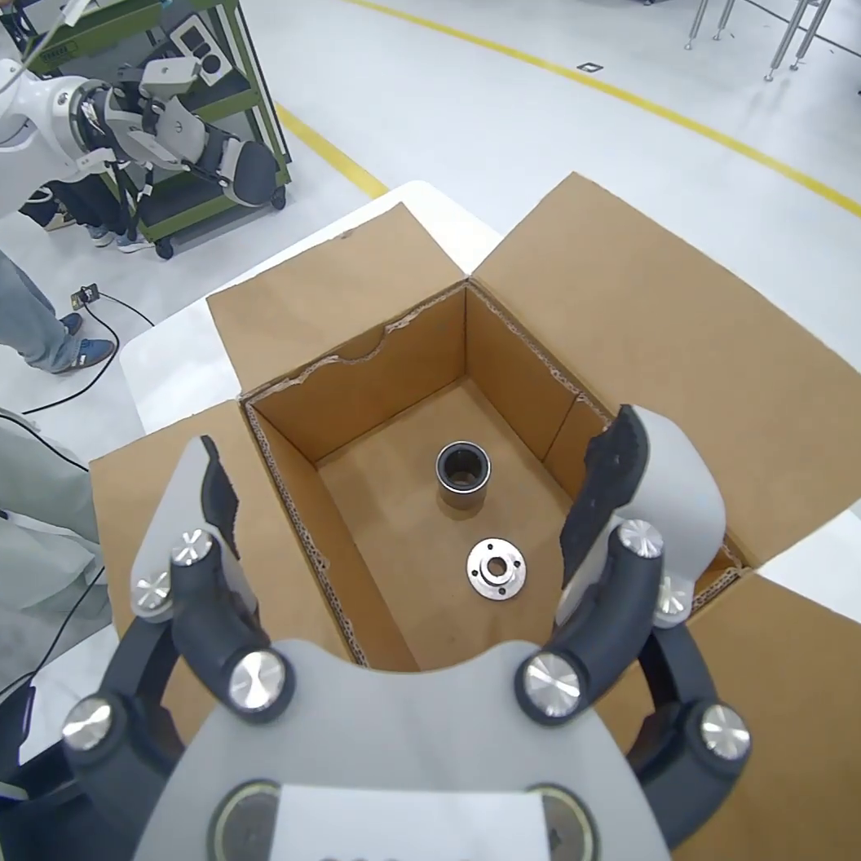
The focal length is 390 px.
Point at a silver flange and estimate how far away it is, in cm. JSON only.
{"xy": [496, 569], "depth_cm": 37.9}
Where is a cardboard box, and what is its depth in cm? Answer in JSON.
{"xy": [366, 354], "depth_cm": 36.1}
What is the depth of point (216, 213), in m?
1.601
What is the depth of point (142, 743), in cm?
5.9
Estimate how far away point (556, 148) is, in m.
1.776
